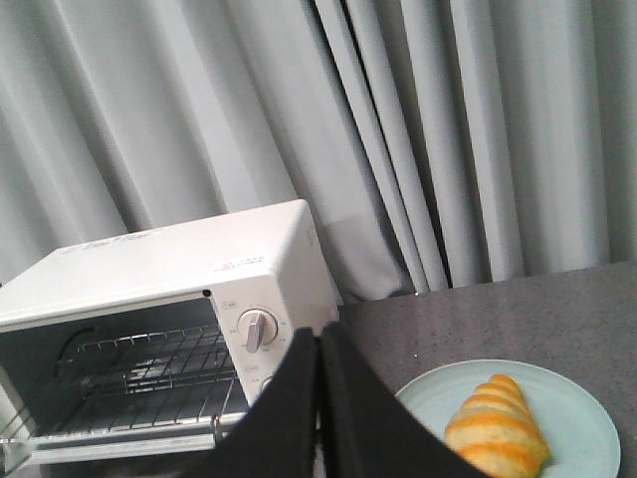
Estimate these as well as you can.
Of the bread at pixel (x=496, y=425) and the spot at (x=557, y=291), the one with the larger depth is the spot at (x=557, y=291).
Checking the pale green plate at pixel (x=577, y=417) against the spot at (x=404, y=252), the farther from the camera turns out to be the spot at (x=404, y=252).
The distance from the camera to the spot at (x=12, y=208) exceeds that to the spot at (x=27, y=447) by 0.241 m.
